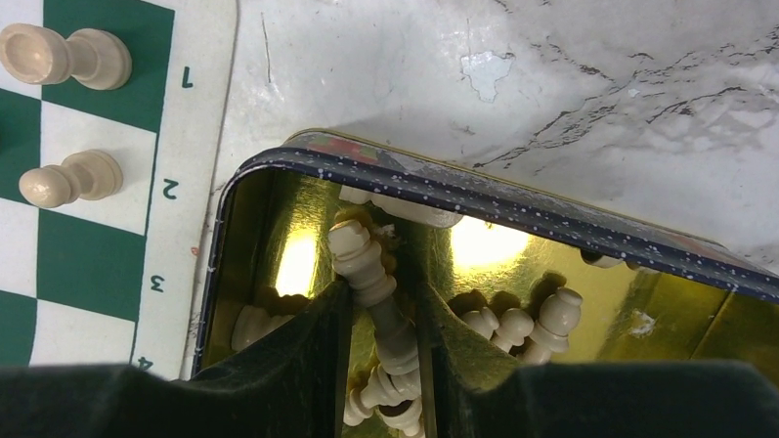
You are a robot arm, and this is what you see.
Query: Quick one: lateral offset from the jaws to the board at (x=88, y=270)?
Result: 10.7 centimeters left.
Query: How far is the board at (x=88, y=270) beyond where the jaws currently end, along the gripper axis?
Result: That'd be 0.8 centimeters.
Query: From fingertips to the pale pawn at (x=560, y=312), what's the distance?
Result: 6.4 centimeters.
